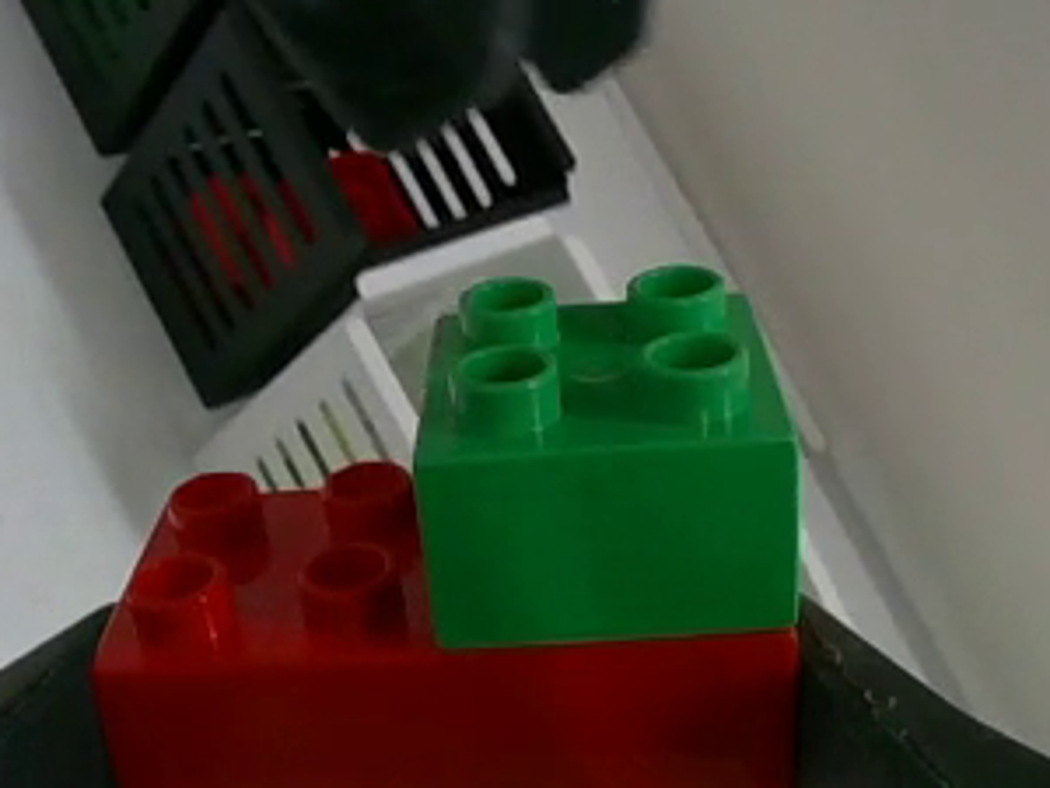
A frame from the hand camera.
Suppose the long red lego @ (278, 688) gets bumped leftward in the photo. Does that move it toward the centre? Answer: no
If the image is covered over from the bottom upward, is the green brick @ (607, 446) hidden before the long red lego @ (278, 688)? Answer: no
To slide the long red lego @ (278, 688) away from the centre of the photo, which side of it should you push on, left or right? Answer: right
